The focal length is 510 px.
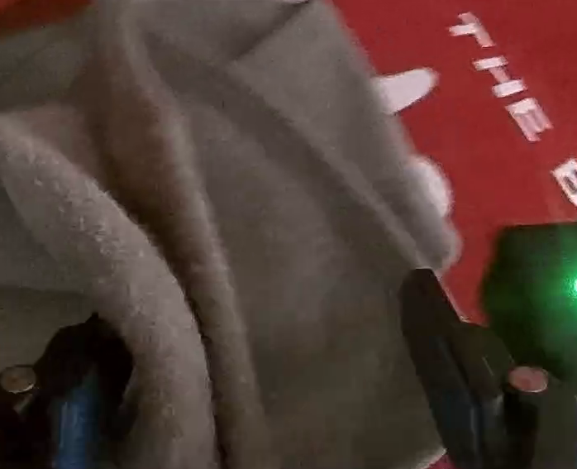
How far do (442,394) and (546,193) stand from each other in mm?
218

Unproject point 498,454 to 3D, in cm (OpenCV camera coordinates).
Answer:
(4.0, 4.5, 8.8)

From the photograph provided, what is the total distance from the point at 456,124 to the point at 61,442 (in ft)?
0.831

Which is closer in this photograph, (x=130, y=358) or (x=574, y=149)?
(x=130, y=358)

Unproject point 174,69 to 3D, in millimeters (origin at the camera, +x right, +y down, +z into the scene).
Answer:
(-48, -68, 203)

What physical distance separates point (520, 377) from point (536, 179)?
0.214 meters

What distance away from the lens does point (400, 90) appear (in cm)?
26.6

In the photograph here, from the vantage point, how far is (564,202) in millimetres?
278

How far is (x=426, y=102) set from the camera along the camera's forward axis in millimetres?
268

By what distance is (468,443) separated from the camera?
3.67 inches

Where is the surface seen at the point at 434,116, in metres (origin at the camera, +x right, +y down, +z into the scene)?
(0.081, -0.063, 0.268)

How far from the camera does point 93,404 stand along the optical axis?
92 mm

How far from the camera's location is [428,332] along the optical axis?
10.9 cm

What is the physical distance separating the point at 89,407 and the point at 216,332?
0.034m

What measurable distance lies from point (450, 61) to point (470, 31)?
3.0 cm

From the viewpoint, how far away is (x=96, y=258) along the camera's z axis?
4.15 inches

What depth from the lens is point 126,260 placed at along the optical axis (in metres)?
0.105

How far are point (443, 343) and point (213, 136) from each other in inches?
5.05

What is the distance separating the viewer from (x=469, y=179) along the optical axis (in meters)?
0.267
